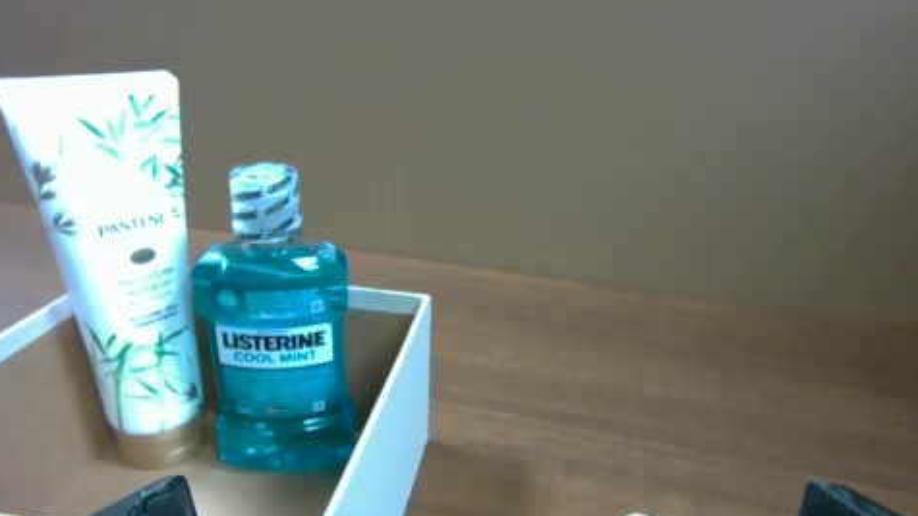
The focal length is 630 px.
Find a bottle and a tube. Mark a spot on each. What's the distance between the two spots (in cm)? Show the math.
Bottle: at (279, 344), depth ≈ 32.0 cm
Tube: at (130, 252), depth ≈ 30.3 cm
Offset in the image plane ≈ 8.1 cm
Depth offset = 32.0 - 30.3 = 1.7 cm
Straight-line distance = sqrt(offset in the image plane^2 + depth offset^2) = sqrt(8.1^2 + 1.7^2) = 8.3 cm
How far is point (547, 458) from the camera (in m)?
0.39
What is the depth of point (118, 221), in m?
0.30
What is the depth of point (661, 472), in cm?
38.8
